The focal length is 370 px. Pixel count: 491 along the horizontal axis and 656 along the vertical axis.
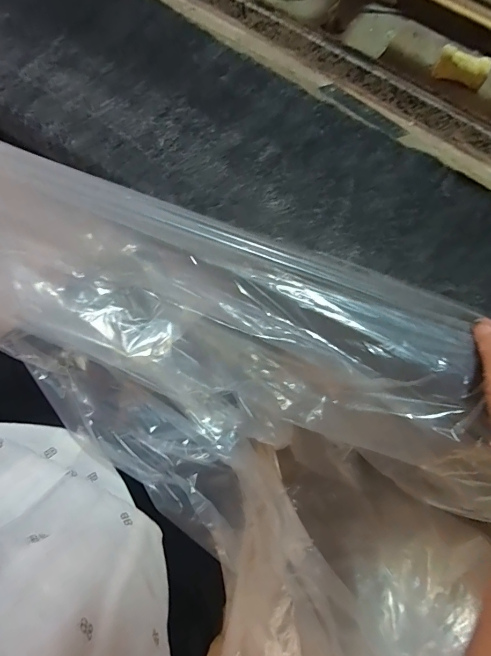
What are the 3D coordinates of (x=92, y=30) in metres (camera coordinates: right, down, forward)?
(-0.163, -0.318, 0.388)

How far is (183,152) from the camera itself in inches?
14.08

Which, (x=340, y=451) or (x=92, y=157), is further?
(x=340, y=451)

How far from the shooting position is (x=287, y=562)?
1.715 feet

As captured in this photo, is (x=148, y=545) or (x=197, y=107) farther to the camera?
(x=197, y=107)

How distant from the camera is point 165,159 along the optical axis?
0.354 m

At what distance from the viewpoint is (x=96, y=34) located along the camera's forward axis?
38.7 centimetres

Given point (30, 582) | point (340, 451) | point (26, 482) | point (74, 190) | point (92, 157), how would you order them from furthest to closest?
point (340, 451)
point (92, 157)
point (74, 190)
point (26, 482)
point (30, 582)

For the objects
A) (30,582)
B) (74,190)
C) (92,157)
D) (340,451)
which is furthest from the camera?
(340,451)

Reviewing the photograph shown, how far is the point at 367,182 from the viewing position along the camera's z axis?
0.349 m

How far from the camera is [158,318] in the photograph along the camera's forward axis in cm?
39.8

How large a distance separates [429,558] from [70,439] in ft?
2.001

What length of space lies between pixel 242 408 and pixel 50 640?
25.3 cm

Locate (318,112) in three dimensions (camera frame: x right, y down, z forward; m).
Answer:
(0.074, -0.219, 0.367)

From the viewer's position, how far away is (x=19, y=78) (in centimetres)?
37.2

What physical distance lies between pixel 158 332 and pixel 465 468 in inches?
12.36

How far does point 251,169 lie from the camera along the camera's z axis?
1.155 feet

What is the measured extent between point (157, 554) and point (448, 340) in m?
0.304

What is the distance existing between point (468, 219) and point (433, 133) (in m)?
0.100

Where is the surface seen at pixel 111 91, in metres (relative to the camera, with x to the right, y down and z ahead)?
(-0.137, -0.242, 0.372)

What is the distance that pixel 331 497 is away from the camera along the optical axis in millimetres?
715

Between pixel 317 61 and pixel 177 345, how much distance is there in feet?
1.090

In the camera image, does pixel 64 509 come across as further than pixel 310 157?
No
